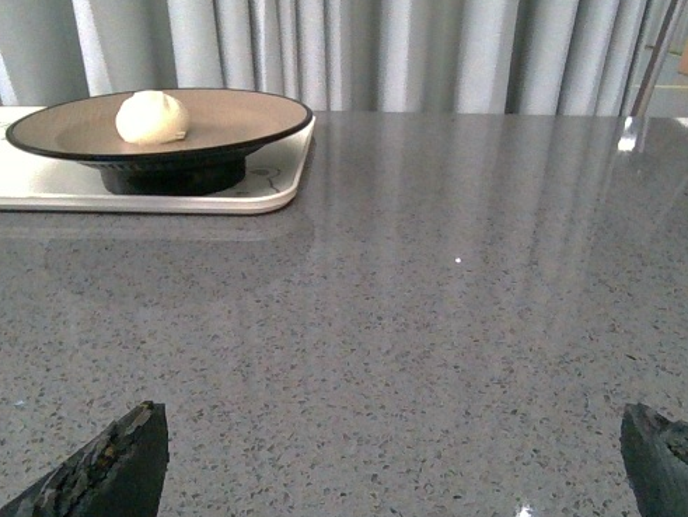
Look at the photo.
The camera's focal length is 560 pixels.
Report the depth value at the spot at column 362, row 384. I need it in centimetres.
23.6 cm
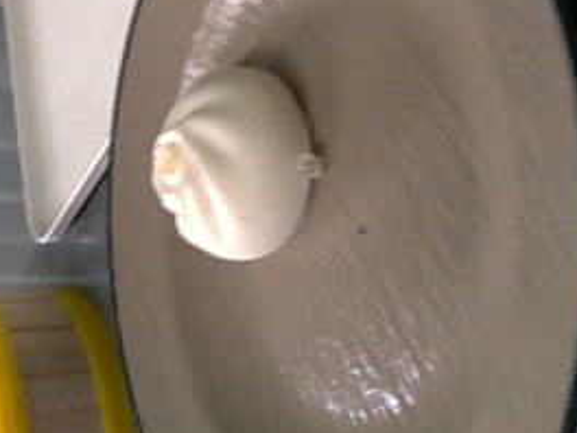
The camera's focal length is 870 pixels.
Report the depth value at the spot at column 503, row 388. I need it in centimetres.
18.0 cm
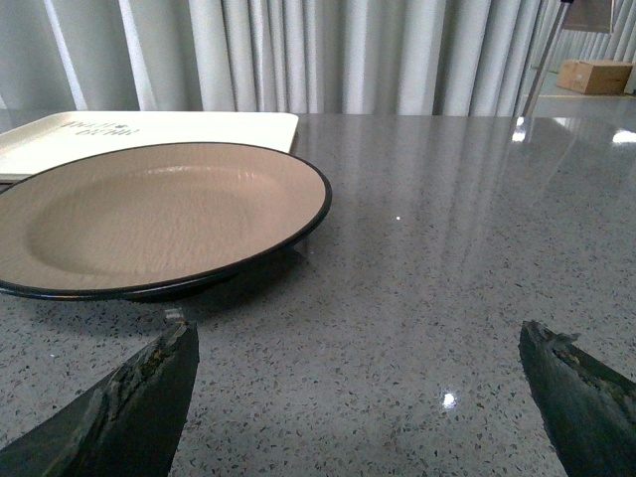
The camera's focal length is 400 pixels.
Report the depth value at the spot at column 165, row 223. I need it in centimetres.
29.2 cm
